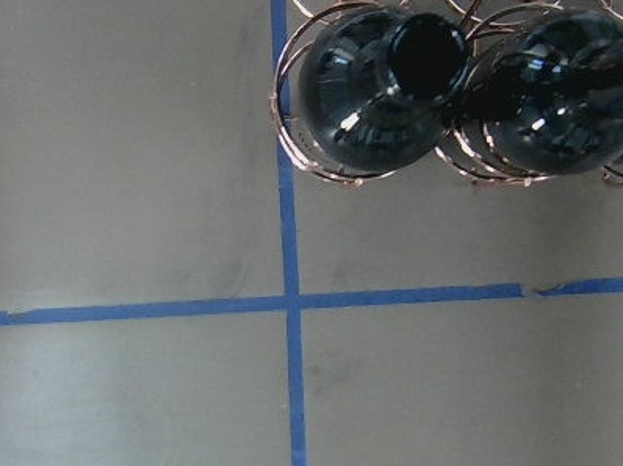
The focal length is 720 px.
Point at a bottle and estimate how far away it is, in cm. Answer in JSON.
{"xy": [384, 72], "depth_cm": 22.5}
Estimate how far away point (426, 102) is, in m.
0.223
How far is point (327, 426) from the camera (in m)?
0.491
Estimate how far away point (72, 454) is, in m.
0.491
